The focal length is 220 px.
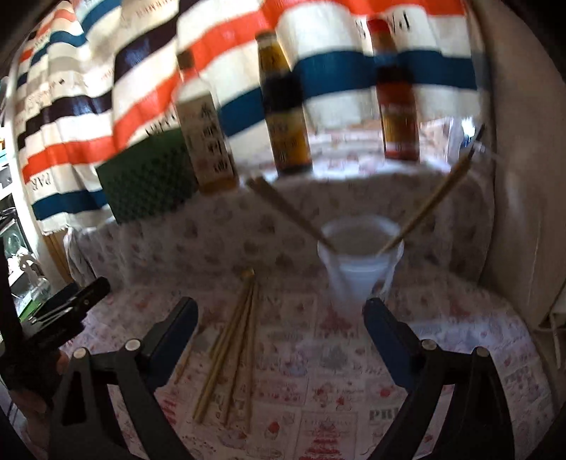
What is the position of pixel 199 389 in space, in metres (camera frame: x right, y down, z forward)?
(-0.094, 0.172, 0.192)

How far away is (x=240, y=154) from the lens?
35.5cm

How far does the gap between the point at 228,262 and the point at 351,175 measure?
0.25 m

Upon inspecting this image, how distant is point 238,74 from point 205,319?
38.4 cm

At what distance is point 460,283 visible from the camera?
24.7cm

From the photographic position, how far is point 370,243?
0.847 ft

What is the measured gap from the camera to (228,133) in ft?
1.07

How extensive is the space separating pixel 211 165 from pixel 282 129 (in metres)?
0.12

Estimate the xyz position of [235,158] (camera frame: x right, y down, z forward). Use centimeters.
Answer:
(-8.2, -14.3, 36.1)

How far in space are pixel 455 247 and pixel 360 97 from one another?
11.75 inches

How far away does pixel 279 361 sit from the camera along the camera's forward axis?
0.22 meters

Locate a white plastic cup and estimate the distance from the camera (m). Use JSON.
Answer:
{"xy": [359, 262], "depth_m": 0.191}

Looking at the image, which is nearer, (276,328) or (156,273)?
(276,328)

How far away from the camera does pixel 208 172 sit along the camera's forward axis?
31.2 cm

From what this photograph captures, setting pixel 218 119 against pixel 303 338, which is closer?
pixel 303 338

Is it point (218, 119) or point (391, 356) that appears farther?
point (218, 119)

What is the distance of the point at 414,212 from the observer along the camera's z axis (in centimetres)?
28.0

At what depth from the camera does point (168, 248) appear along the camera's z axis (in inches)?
14.69

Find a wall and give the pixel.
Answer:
[524,177]
